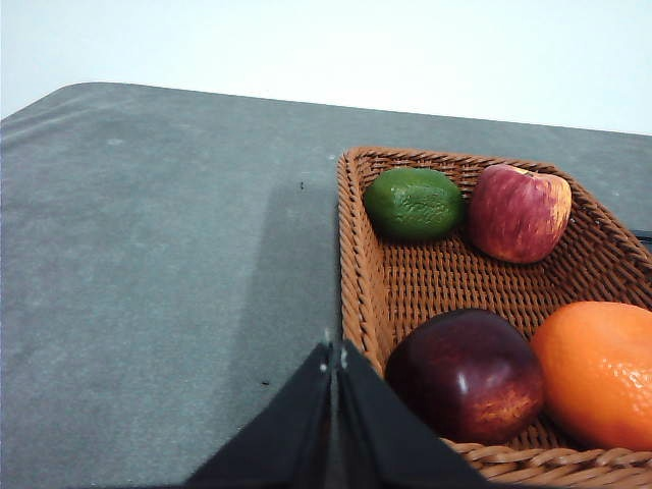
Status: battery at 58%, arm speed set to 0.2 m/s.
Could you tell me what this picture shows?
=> A brown woven basket holding several pieces of fruit in different colours sits on a grey surface, with dark gripper fingers reaching in from the bottom.
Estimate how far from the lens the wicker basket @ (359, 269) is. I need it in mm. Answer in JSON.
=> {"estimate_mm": 245}
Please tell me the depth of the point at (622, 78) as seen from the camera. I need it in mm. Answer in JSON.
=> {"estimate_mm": 689}
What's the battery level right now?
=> The battery is at 58%.
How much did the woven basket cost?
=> I can't tell its price from a photo.
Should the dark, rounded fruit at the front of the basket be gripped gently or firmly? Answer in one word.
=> Gently
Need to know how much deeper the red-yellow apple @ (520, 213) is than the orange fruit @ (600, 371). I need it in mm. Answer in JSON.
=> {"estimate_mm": 121}
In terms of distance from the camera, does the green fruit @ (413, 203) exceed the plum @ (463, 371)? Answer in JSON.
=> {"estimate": true}
